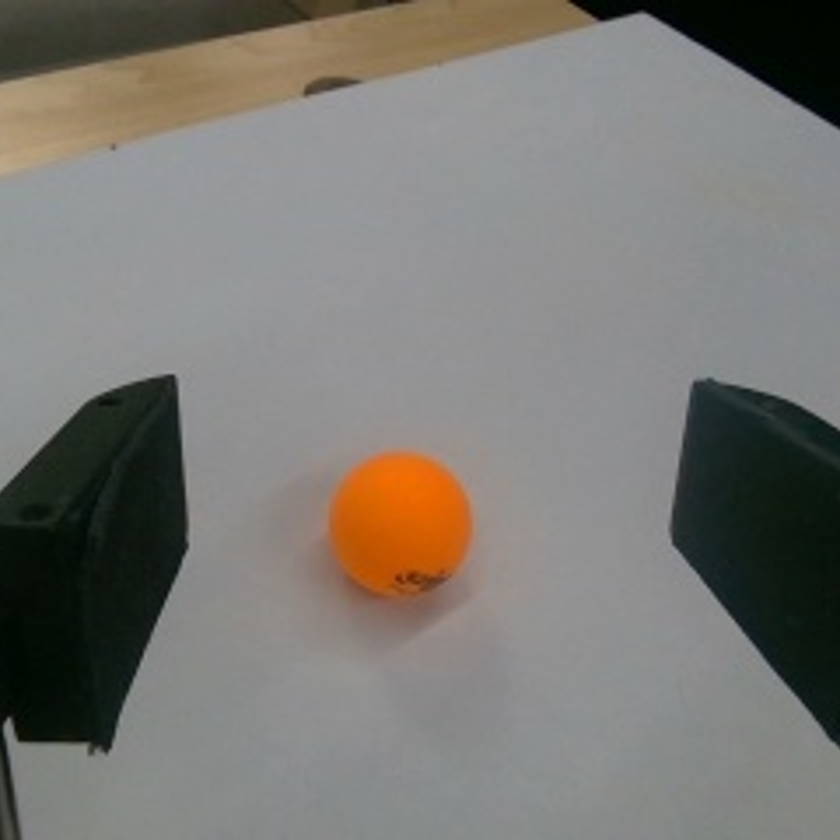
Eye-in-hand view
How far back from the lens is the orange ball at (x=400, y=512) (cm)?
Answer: Estimated at 20.0 centimetres.
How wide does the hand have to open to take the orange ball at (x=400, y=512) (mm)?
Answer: Just about 37 millimetres.
